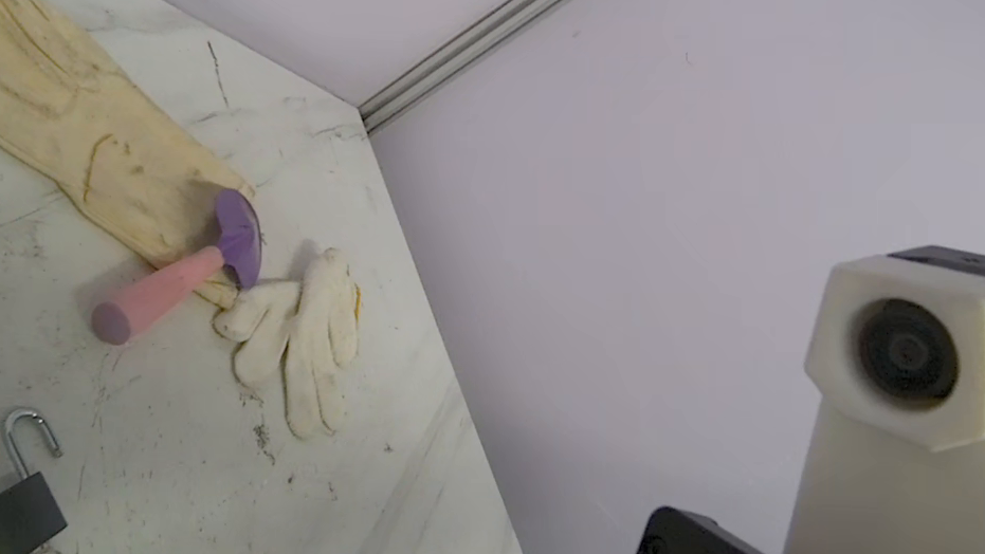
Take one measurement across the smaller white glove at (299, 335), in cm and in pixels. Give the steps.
Physical span ≈ 11.8 cm
Endpoints: (272, 281), (343, 420)
Span in the image = √((343 − 272)² + (420 − 281)²) = 156 px
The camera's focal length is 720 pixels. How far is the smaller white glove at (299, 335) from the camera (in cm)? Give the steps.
Depth = focal length × physical span ÷ span in the image = 720 × 11.8 ÷ 156 = 54.5 cm
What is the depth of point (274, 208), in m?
0.641
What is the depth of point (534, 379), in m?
0.844
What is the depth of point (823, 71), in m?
0.759
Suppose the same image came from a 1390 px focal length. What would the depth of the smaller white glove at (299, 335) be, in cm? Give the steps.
Depth = focal length × physical span ÷ span in the image = 1390 × 11.8 ÷ 156 = 105.1 cm
